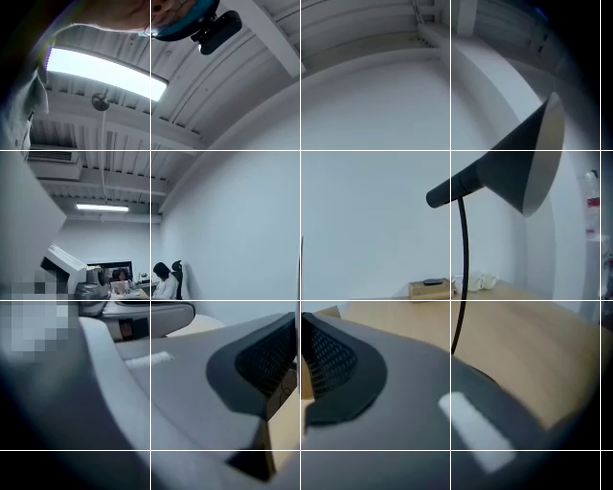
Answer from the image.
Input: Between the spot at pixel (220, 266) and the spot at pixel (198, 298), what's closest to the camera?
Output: The spot at pixel (220, 266) is closest.
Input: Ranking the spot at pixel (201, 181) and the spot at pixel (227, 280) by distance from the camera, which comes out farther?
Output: It's the spot at pixel (201, 181).
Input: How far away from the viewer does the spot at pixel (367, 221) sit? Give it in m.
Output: Somewhere near 0.81 metres.
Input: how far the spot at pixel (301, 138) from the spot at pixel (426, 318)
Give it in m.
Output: ~1.37 metres
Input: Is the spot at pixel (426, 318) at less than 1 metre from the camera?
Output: yes
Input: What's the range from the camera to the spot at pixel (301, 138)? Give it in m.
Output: I'd estimate 0.99 metres.
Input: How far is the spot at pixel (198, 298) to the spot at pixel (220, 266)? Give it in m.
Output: It's about 0.92 metres.
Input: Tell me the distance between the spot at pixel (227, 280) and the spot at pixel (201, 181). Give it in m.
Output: That's roughly 1.42 metres.
